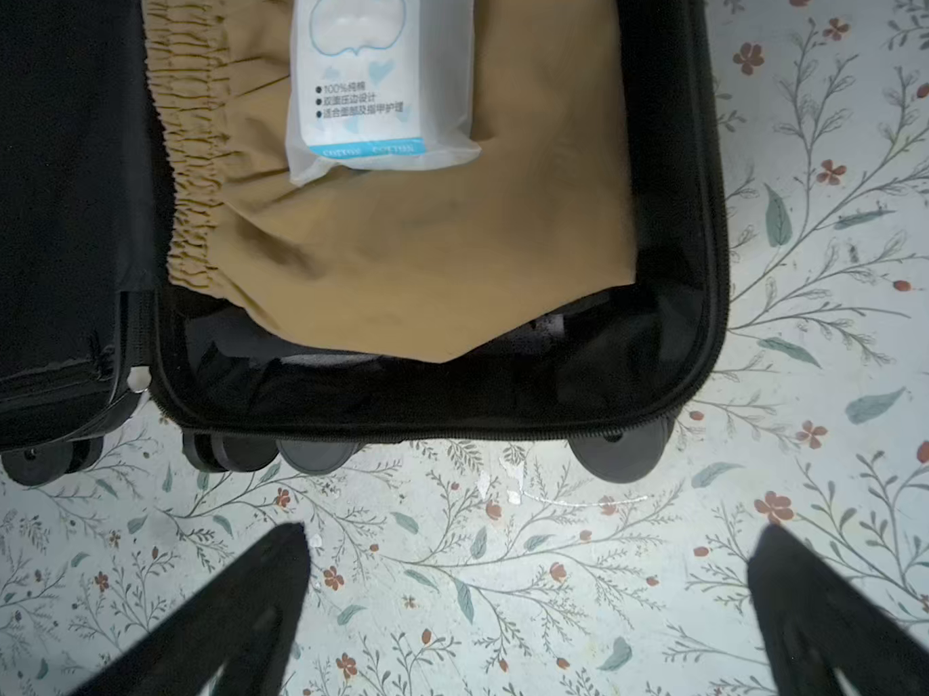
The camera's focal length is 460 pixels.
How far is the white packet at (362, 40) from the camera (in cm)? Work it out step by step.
Real size ≈ 8.5 cm
Edge pixels: (291, 40), (473, 40)
Size in pixels = 473 - 291 = 182 px
Depth = focal length · real size / size in pixels = 460 · 8.5 / 182 = 21.5 cm
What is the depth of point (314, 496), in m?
0.368
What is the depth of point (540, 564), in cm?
31.2
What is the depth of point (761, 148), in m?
0.270
